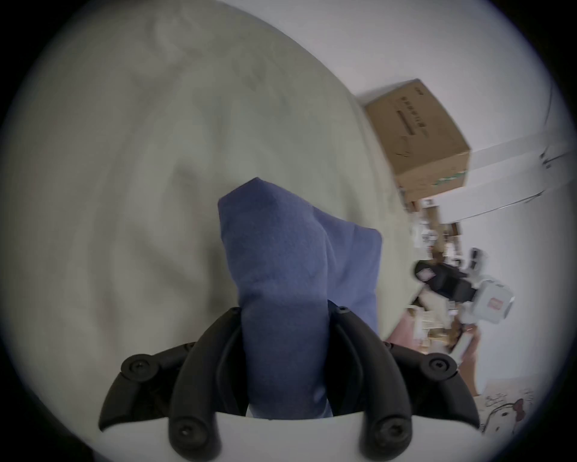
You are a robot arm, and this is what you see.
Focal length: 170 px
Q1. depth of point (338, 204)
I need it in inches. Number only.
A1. 10.1

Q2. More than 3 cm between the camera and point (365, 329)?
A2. Yep

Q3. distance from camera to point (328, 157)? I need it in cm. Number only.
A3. 27.2

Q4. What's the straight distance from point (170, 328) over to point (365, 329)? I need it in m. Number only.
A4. 0.117

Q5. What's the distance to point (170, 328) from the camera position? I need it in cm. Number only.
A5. 8.3

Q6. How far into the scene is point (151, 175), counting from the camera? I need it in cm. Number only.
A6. 9.3

